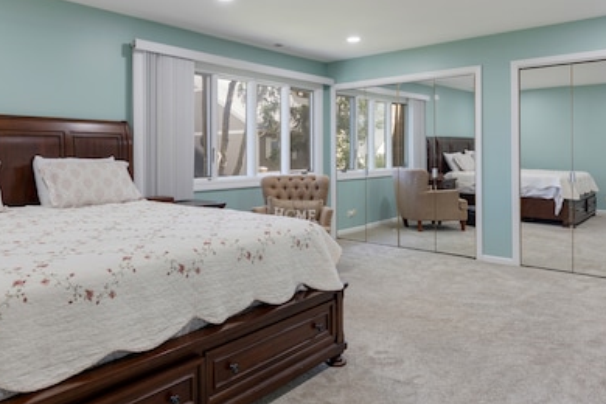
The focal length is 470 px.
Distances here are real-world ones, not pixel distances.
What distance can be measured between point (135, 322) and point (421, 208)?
4881 millimetres

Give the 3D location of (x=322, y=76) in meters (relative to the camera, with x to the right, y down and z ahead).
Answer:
(0.25, -1.78, 6.50)

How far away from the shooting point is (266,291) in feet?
7.67

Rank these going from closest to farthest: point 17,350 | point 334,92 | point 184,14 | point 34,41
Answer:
point 17,350
point 34,41
point 184,14
point 334,92

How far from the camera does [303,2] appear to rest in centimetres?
396

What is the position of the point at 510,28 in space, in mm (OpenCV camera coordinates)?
(2160, -1842, 5010)

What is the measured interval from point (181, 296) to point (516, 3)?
12.8 feet

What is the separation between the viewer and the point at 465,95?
216 inches

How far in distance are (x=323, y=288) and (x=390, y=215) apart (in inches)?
162

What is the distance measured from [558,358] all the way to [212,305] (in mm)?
2133

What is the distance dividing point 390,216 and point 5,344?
5658mm

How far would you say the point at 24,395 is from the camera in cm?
145

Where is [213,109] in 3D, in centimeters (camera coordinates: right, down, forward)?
(-104, -106, 518)

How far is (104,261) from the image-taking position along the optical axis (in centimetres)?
173

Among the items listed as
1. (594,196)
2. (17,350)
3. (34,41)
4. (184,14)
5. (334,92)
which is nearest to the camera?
(17,350)

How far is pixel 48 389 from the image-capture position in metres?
1.50

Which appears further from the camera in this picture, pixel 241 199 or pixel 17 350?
pixel 241 199

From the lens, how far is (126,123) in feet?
13.5

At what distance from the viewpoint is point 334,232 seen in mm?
6650

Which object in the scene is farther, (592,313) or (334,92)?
(334,92)

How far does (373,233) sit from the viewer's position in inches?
264

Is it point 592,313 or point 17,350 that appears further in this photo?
point 592,313

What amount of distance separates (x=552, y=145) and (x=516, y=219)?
0.84 m
